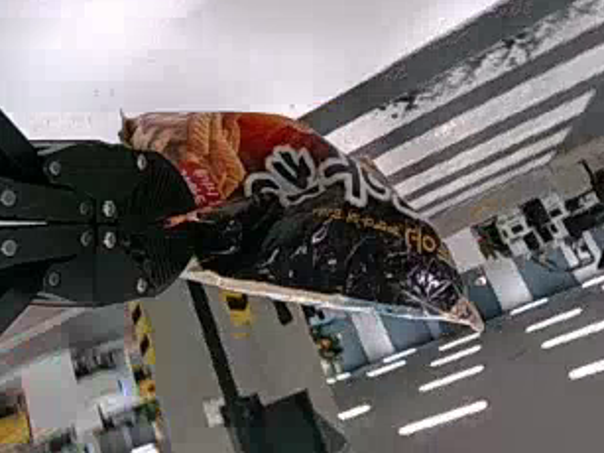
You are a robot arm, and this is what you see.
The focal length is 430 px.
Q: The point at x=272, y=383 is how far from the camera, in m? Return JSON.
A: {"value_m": 2.29}
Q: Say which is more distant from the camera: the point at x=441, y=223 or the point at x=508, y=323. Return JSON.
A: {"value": "point at x=508, y=323"}
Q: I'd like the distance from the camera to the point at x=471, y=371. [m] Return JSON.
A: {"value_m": 7.76}
